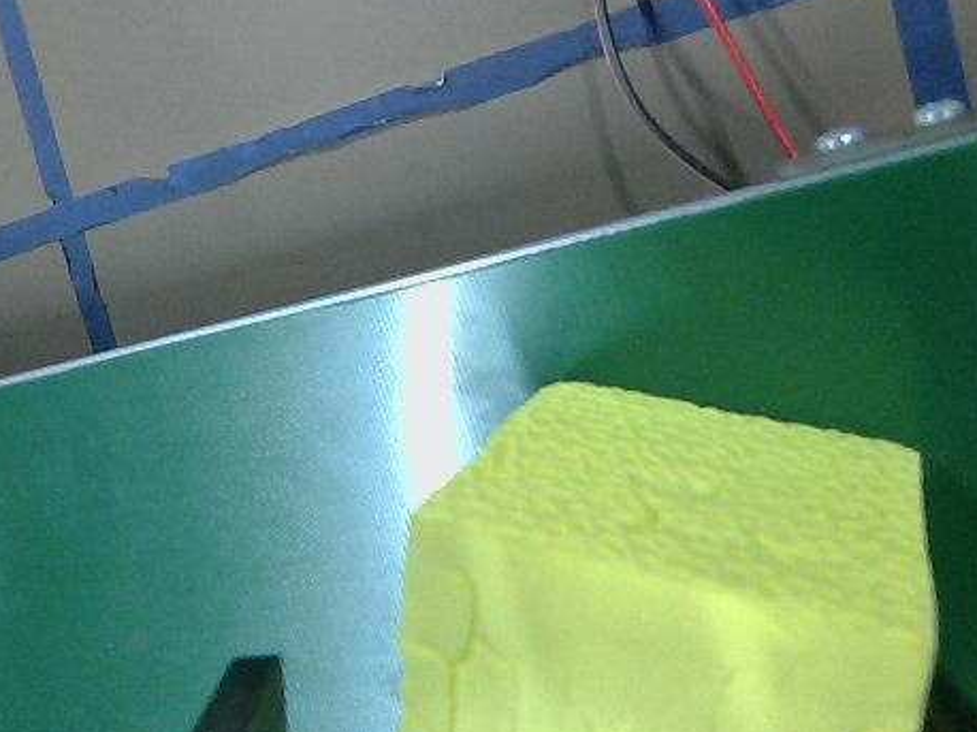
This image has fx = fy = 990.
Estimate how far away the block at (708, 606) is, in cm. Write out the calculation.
Actual size ≈ 6.0 cm
Endpoints: (404, 606), (935, 606)
Apparent size = 935 − 404 = 531 px
Depth = focal length × actual size / apparent size = 990 × 6.0 / 531 = 11.2 cm
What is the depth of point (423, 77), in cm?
24.1
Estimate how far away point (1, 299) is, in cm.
30.9
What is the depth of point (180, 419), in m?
0.20
